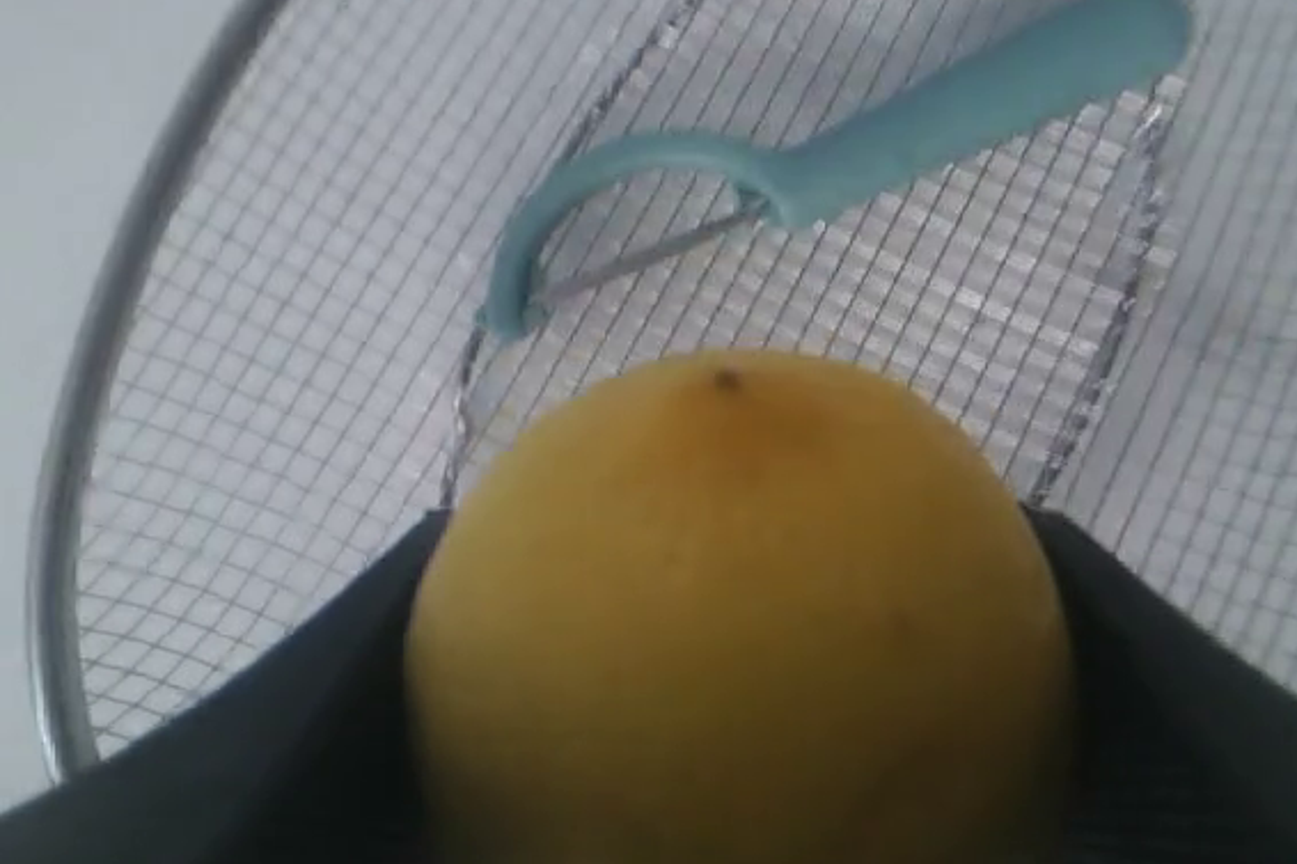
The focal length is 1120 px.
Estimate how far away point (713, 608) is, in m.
0.080
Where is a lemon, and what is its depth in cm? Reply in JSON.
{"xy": [739, 619], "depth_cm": 8.0}
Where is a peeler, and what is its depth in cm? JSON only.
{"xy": [894, 145], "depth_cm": 23.4}
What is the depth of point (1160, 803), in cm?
7.9
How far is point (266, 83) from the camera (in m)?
0.249
